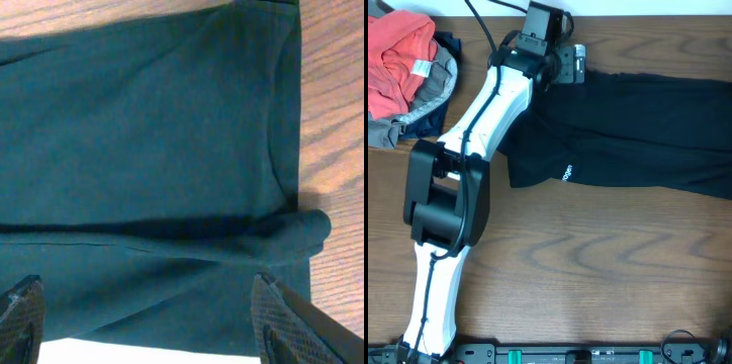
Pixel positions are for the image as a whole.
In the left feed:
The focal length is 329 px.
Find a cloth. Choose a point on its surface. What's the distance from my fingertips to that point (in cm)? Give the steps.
Where the fingertips would meet: pixel (144, 301), depth: about 9.5 cm
Cloth: pixel (78, 131), depth: about 28.6 cm
Ahead = object depth - fingertip depth = 28.6 - 9.5 = 19.1 cm
Right of the fingertips: about -5.8 cm
Down from the fingertips: about -7.7 cm
Total distance = sqrt(ahead^2 + right^2 + down^2) = sqrt(19.1^2 + (-5.8)^2 + (-7.7)^2) = 21.4 cm
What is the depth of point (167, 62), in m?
0.271
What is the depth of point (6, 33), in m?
0.295
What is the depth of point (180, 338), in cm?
27.5
